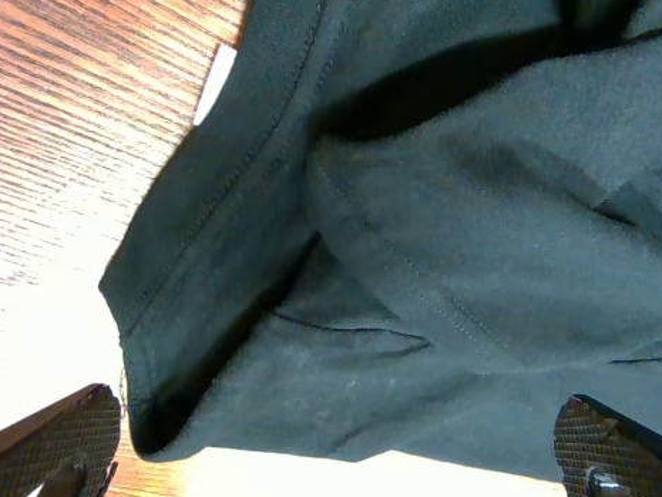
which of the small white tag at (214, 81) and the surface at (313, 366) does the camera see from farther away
the surface at (313, 366)
